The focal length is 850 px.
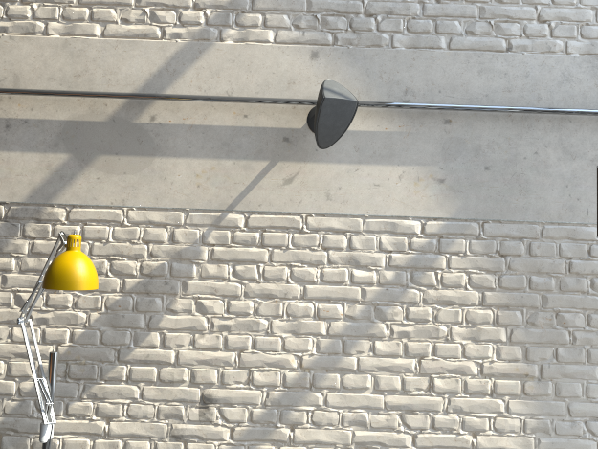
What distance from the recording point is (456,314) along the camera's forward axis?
3.85 metres

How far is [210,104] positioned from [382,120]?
80cm

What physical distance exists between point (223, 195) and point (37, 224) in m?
0.85

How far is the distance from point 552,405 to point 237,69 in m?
2.07

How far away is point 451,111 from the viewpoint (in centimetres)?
386

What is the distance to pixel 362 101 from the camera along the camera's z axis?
12.6ft

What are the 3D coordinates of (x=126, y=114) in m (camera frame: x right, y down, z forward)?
(-0.80, -0.51, 3.94)

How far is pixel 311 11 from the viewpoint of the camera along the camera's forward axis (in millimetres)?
3898

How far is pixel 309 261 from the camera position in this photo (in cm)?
389

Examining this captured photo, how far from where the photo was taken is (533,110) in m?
3.78

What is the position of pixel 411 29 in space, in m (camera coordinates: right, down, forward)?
(0.53, -0.91, 3.87)

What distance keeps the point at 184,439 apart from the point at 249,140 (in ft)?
4.45

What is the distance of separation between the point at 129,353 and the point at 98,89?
1209mm

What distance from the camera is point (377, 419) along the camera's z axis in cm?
387

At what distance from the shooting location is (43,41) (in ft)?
13.0

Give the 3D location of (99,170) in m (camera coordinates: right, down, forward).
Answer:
(-0.92, -0.25, 3.95)

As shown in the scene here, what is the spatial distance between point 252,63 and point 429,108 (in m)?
0.85

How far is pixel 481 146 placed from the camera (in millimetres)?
3848
